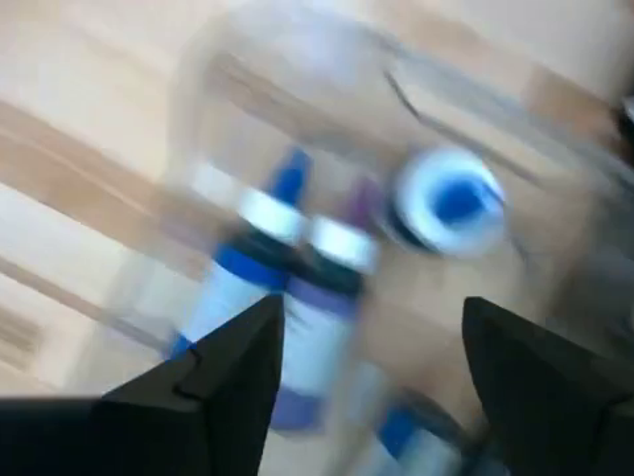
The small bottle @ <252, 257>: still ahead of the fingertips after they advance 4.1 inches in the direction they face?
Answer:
no
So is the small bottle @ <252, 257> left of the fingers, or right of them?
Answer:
left
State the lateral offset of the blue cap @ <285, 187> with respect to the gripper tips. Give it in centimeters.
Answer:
left by 3.3 centimeters
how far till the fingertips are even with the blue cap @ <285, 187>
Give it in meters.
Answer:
0.097 meters
